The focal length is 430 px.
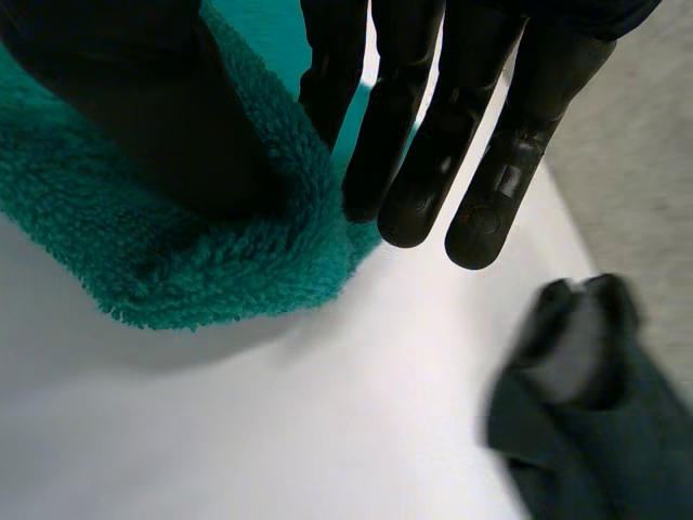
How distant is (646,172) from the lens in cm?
56.0

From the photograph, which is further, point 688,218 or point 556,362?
point 688,218

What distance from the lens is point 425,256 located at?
28.2cm

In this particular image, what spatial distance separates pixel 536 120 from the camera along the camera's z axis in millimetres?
114

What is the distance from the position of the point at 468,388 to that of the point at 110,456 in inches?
8.05

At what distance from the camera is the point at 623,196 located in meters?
0.58

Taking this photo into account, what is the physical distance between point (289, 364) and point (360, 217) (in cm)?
7.2

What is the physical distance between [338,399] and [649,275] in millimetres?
583

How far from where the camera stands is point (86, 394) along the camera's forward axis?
122mm

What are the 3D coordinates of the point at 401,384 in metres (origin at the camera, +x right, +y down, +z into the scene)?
(0.030, 0.066, 0.221)

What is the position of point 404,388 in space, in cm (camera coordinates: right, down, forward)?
(3.2, 6.9, 22.2)

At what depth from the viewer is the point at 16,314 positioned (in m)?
0.12

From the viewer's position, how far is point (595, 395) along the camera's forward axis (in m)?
0.26

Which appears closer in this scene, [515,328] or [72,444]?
[72,444]

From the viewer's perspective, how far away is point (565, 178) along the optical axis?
0.62 m

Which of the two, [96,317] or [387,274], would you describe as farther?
[387,274]

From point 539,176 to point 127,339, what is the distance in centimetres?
56.7
